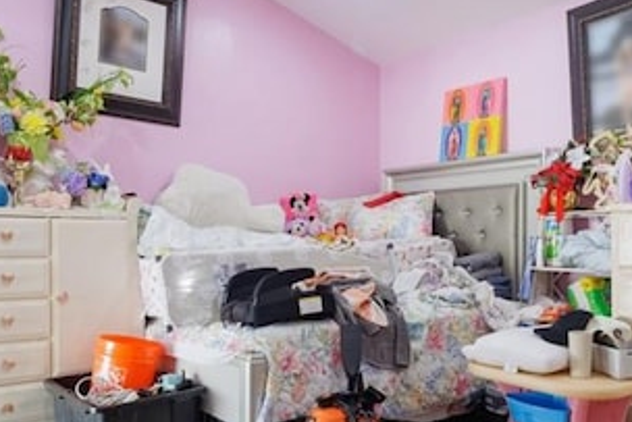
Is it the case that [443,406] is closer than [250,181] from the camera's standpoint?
Yes

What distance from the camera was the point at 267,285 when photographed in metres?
2.49

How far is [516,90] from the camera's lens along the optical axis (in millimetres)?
3670

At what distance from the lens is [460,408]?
291 centimetres

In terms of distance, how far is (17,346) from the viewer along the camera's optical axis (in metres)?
2.72

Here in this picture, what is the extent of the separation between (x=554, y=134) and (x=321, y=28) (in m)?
1.79

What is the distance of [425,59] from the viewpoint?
4291 millimetres

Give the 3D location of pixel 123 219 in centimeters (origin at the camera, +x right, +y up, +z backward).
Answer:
(-89, -5, -297)

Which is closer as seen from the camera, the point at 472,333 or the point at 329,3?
the point at 472,333

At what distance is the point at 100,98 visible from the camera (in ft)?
10.8

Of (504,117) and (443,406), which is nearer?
(443,406)

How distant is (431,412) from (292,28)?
2695mm

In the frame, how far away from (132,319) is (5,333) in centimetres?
52

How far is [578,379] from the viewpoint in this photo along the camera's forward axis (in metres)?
1.99

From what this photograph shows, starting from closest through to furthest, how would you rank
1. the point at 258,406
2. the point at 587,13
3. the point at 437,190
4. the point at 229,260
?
the point at 258,406 < the point at 229,260 < the point at 587,13 < the point at 437,190

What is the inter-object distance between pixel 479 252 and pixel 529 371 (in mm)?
1608

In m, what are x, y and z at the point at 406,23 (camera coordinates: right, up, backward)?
(0.60, 1.20, -4.07)

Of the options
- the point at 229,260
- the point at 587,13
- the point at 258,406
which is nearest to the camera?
the point at 258,406

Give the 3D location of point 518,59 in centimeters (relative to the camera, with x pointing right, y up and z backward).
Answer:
(120, 89, -366)

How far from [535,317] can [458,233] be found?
1.06 m

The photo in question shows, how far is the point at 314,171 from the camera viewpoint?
4.31m

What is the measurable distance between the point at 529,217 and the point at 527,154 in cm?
35

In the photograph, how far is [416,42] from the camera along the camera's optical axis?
423cm
